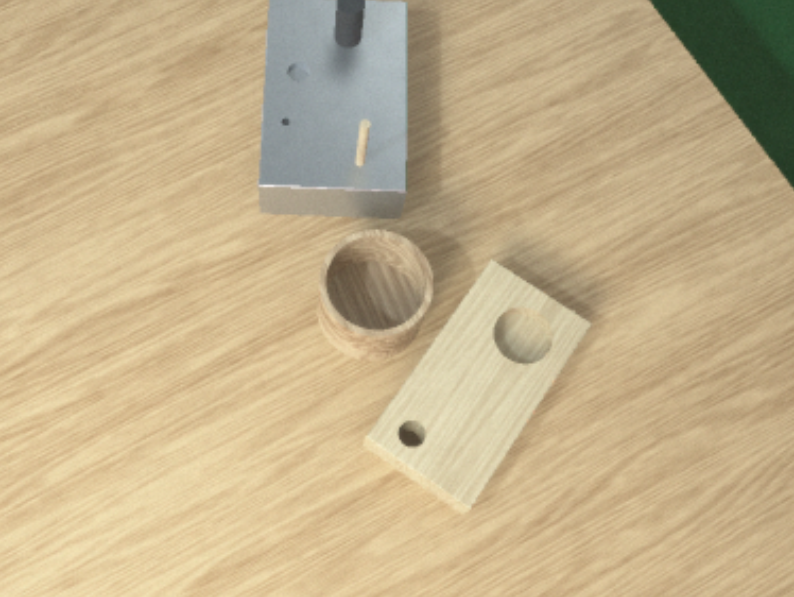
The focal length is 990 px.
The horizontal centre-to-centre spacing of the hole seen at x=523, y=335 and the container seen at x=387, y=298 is 7.1 centimetres.
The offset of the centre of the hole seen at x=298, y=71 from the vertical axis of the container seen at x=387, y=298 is 11.7 centimetres.
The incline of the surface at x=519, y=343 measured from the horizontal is 0 degrees.
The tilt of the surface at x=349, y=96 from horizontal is 0 degrees.
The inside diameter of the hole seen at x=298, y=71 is 1.1 centimetres.
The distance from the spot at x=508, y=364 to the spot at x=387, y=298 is 6.5 centimetres.
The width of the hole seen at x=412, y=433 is 1.2 centimetres.
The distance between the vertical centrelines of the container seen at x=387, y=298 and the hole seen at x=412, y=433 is 6.7 centimetres.
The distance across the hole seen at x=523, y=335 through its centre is 2.7 centimetres.
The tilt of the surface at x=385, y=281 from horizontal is 0 degrees.
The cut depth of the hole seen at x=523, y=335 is 1.0 centimetres.
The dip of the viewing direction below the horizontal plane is 69 degrees.
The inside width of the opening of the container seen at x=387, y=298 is 4.5 centimetres.
